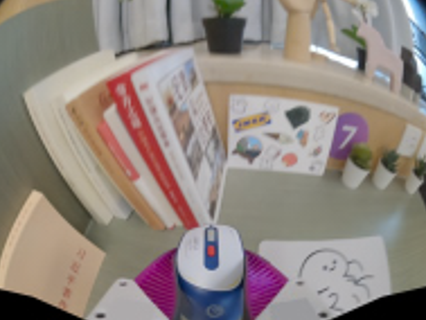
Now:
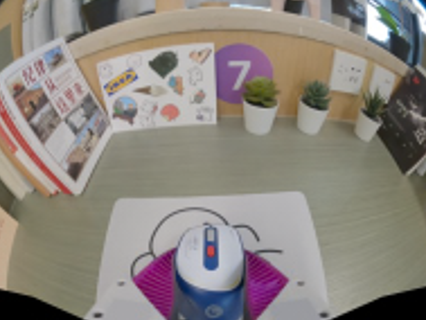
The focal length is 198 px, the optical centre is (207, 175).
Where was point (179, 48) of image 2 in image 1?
[313, 106]
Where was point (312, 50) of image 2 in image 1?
[394, 124]
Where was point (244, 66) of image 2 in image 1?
[352, 131]
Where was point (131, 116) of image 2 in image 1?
[253, 156]
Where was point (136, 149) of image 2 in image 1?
[261, 191]
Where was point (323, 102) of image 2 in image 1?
[394, 166]
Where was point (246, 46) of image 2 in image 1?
[358, 115]
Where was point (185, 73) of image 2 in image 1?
[312, 129]
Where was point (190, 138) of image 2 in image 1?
[306, 186]
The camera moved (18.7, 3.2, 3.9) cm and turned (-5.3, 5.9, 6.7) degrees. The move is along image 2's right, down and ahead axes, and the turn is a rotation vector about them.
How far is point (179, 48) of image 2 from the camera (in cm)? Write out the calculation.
Match in image 1: (313, 106)
Lens distortion: too large to triangulate
Depth ≈ 26.6 cm
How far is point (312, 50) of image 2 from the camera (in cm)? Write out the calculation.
Match in image 1: (394, 124)
Lens distortion: too large to triangulate
Depth ≈ 25.4 cm
